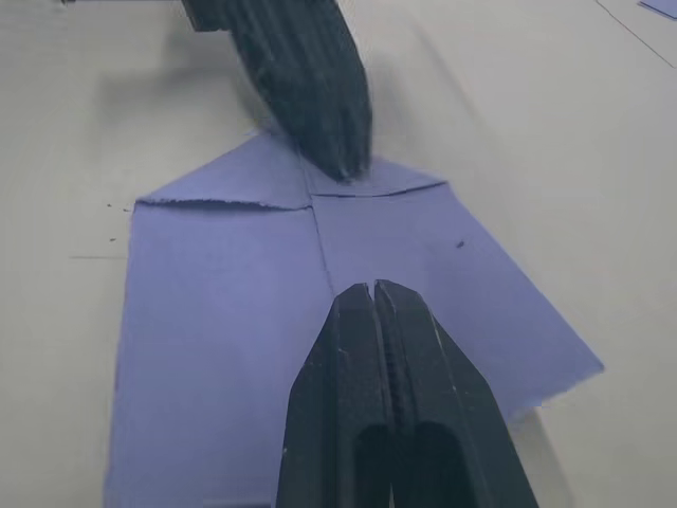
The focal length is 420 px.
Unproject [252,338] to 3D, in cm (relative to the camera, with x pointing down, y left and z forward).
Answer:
(2.0, 2.0, 9.4)

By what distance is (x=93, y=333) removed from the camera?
97 mm

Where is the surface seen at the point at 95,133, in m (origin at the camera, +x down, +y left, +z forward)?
(-0.039, 0.080, 0.136)

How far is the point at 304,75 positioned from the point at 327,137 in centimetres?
1.9

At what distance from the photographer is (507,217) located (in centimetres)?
15.9

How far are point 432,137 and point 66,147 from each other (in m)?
0.136

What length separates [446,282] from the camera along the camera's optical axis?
116mm

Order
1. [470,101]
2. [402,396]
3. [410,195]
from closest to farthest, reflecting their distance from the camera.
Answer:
[402,396]
[410,195]
[470,101]

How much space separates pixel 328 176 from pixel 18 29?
0.458ft

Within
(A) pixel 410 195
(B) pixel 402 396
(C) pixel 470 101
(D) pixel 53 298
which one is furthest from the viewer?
(C) pixel 470 101

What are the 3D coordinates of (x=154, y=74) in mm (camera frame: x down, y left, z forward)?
(-69, 72, 161)

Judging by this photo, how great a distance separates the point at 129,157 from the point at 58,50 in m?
0.068

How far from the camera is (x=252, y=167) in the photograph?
0.430 ft

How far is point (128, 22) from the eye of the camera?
0.588ft

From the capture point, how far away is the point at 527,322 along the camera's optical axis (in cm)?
10.9

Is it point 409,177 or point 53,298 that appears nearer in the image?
point 53,298

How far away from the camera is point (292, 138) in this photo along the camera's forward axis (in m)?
0.139

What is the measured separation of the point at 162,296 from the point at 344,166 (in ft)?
0.219

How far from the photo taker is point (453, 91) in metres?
0.207

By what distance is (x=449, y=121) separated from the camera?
189 mm

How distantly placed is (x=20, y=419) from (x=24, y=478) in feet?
0.039

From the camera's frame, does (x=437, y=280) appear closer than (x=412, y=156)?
Yes
